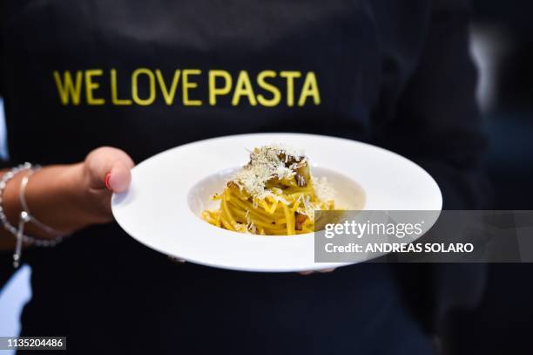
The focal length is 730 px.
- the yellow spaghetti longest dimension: 4.4 in
